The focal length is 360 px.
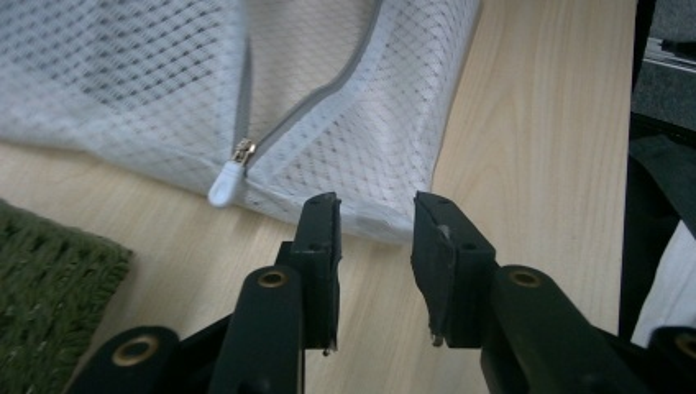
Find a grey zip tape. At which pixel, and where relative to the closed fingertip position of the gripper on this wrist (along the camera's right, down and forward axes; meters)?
(319, 94), offset (-0.024, -0.060, 0.068)

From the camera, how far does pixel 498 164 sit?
173mm

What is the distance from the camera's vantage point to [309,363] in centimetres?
14.0

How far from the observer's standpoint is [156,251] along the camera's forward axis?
156 millimetres

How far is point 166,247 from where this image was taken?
15.7cm

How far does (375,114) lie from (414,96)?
21 millimetres

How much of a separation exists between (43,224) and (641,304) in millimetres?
248

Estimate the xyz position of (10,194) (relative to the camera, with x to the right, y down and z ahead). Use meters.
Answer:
(-0.159, -0.001, 0.166)

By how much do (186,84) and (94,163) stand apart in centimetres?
5.9

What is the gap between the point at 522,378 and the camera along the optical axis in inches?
2.27

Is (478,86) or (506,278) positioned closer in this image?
(506,278)

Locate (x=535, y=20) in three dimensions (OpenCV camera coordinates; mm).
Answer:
(111, -105, 209)

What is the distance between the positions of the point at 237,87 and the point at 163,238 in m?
0.077

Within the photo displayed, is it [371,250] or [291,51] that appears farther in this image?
[291,51]

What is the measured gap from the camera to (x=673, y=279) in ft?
0.572

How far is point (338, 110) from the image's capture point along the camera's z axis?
175mm

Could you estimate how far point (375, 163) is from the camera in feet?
0.543
